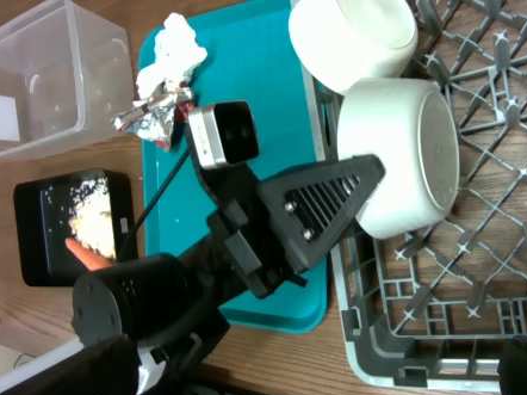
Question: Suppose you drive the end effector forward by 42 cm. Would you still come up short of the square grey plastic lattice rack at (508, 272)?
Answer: No

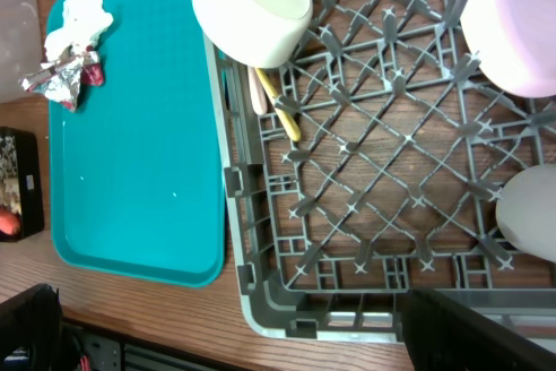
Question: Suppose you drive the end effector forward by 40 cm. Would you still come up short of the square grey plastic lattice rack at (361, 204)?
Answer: No

